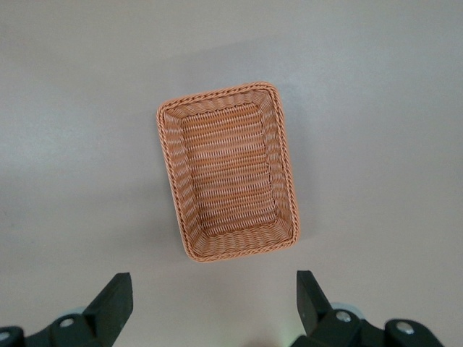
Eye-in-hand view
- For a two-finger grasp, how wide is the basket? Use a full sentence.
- Side to side, the width of the basket is about 24.1cm.
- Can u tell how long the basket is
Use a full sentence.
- The overall length of the basket works out to 34.1cm.
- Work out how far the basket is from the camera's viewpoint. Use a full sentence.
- The basket appears at a camera distance of 60.9cm.
